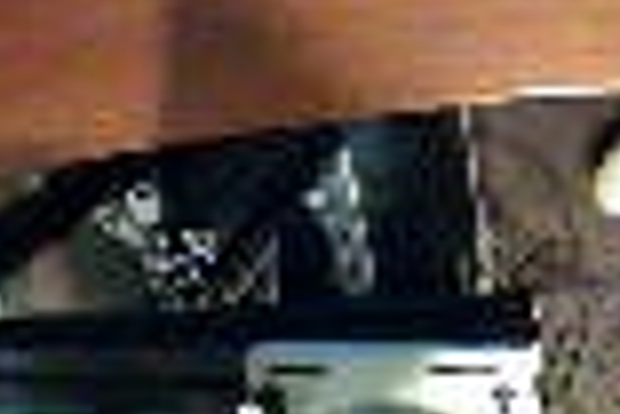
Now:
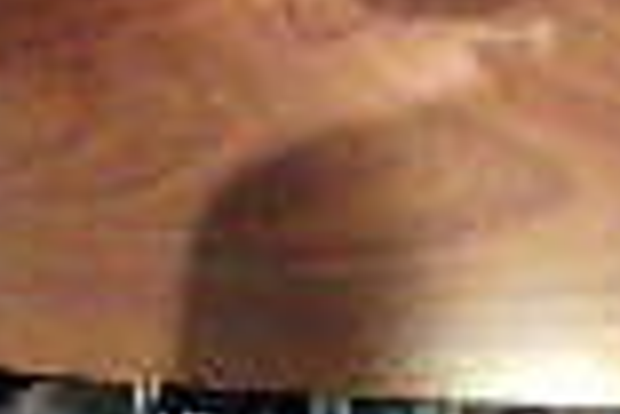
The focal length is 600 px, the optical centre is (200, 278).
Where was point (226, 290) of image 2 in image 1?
[181, 25]
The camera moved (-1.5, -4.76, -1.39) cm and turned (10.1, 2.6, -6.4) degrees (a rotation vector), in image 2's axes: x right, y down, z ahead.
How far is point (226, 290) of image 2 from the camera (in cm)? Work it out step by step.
In image 1: (181, 25)
Lens distortion: too large to triangulate
Estimated depth ≈ 19.1 cm
